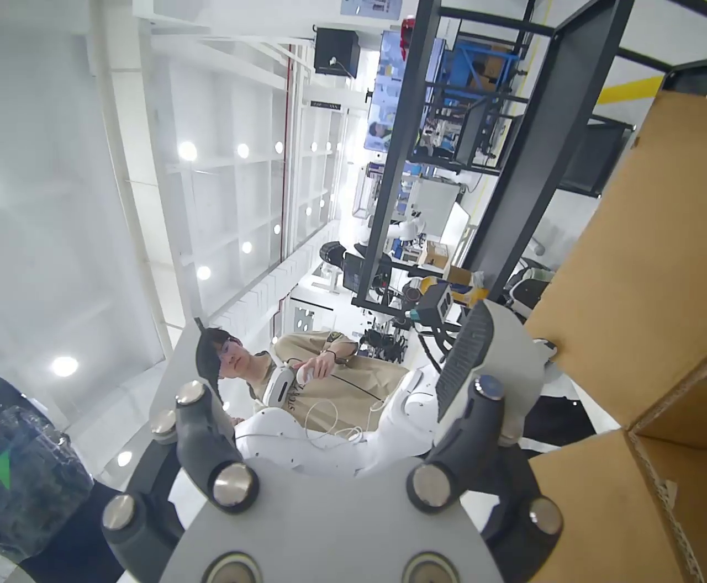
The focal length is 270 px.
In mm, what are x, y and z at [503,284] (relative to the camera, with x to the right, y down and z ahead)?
(379, -5, 654)

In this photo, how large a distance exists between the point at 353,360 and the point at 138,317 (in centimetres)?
358.6

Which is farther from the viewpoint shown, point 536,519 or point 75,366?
point 75,366

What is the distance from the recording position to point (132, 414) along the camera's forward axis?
3065mm

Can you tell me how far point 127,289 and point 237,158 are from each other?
2325 mm

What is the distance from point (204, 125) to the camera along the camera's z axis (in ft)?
11.144

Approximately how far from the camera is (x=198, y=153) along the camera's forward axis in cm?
339.3

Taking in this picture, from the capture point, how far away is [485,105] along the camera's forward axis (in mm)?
1191

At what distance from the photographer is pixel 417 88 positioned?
0.561 metres

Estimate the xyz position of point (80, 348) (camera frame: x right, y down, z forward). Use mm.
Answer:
(-2893, 662, 2718)

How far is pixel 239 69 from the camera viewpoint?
3.588 metres

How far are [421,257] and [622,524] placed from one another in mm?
1766

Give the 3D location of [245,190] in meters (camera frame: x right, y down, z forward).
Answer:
(-1.688, -1.541, 4.277)

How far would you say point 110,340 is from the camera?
2993 mm

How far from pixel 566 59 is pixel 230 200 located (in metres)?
4.233

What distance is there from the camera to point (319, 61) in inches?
118.69

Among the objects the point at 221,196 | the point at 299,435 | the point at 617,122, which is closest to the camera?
the point at 299,435

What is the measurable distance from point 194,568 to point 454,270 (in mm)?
892

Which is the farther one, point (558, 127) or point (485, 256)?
point (485, 256)

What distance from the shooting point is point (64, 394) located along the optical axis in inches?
103.28

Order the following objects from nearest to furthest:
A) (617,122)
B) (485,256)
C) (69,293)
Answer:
1. (485,256)
2. (617,122)
3. (69,293)

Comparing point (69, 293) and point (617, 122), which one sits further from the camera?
point (69, 293)

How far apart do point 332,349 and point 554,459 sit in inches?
25.54
